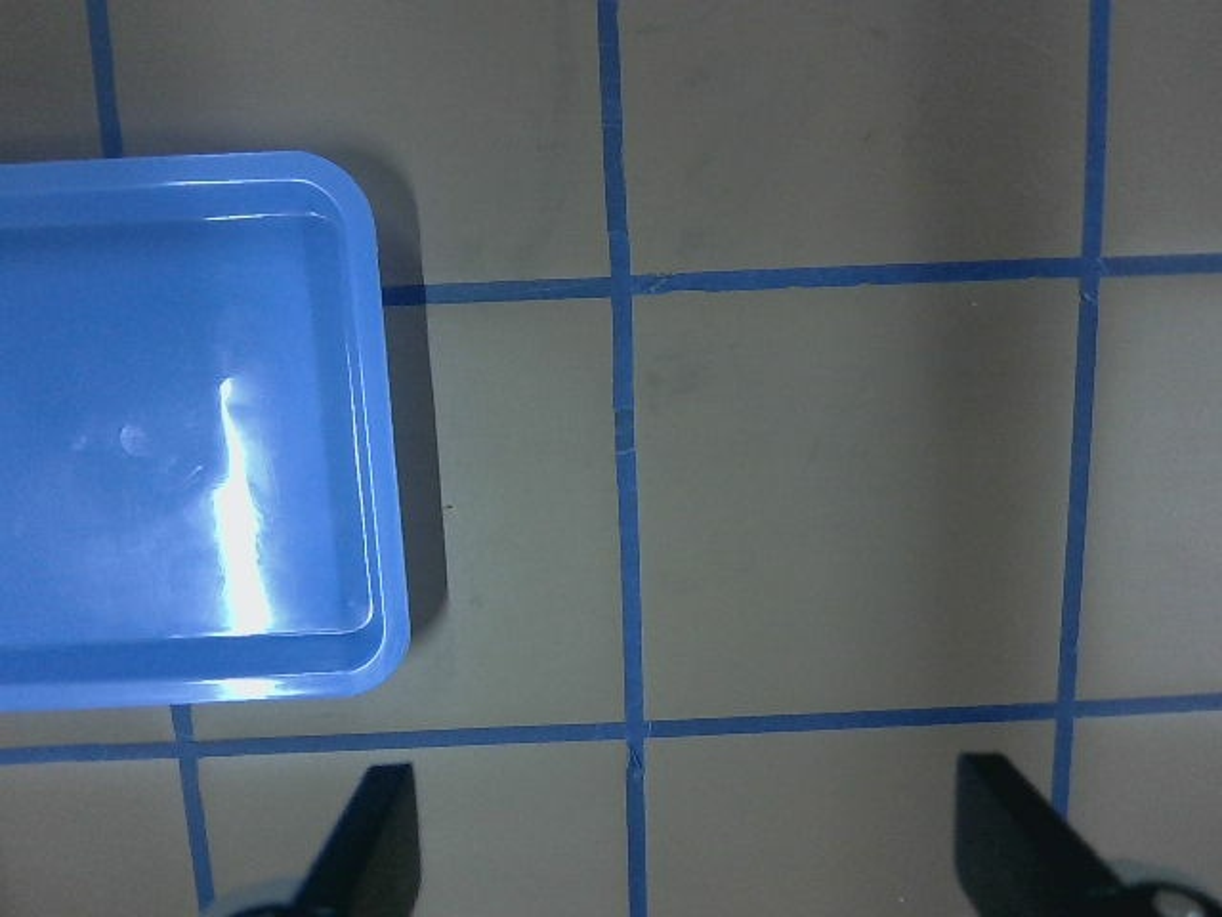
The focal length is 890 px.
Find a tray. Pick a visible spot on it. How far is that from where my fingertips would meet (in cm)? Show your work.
Where the fingertips would meet: at (680, 778), depth ~ 16.0 cm
Tray: at (201, 543), depth ~ 46.6 cm
Ahead = object depth - fingertip depth = 46.6 - 16.0 = 30.6 cm
Right of the fingertips ~ -22.9 cm
Down from the fingertips ~ -1.3 cm
Total distance = sqrt(ahead**2 + right**2 + down**2) = sqrt(30.6**2 + (-22.9)**2 + (-1.3)**2) = 38.2 cm
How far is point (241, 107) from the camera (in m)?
0.429
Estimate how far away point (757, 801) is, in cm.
49.9
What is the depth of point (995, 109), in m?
0.434
